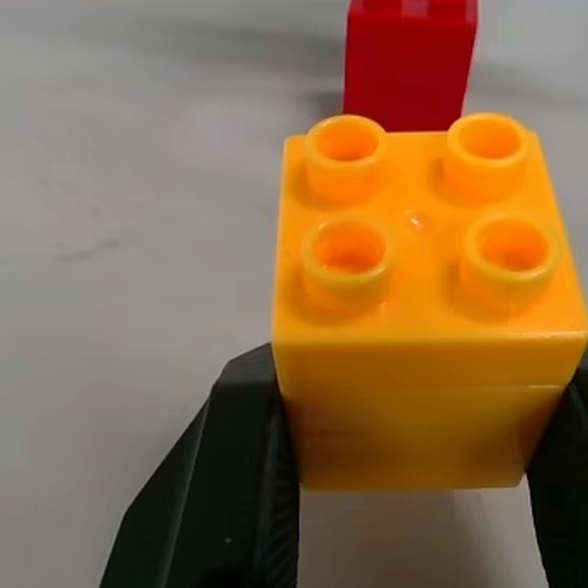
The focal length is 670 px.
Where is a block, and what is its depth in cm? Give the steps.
Pixel: (410, 34)
Opposite edges: (347, 38), (473, 48)
Apparent size = sqrt((473 - 347)**2 + (48 - 38)**2) = 126 px
Physical size ~ 3.0 cm
Depth = focal length * physical size / apparent size = 670 * 3.0 / 126 = 16.0 cm
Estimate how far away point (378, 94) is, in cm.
17.0
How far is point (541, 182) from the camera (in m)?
0.08
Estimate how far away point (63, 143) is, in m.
0.18
